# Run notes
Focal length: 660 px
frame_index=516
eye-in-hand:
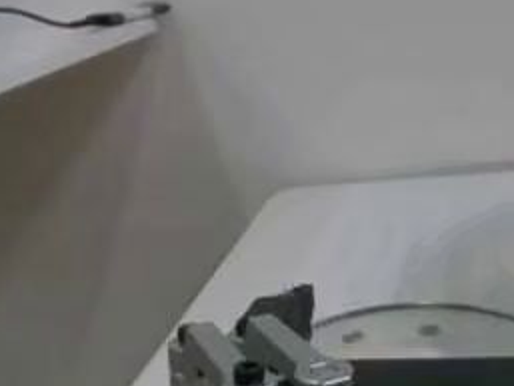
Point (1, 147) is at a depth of 35.1 inches.
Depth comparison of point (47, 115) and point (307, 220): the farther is point (47, 115).
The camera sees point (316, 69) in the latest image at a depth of 28.0 inches.
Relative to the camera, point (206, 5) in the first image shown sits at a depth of 28.7 inches.
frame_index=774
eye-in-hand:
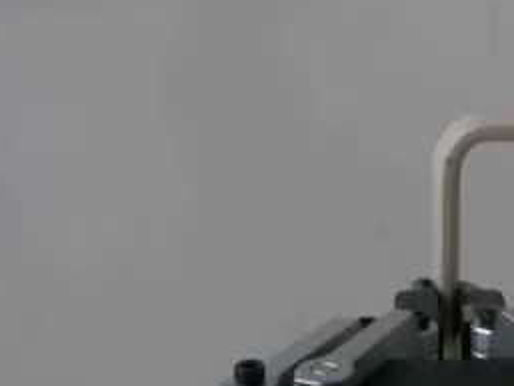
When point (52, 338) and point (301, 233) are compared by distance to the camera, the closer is point (301, 233).
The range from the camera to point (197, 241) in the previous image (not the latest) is 33.4 inches.
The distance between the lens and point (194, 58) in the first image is 29.9 inches.
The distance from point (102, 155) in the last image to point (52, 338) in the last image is 7.1 inches.
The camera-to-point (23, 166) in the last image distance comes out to 24.0 inches.
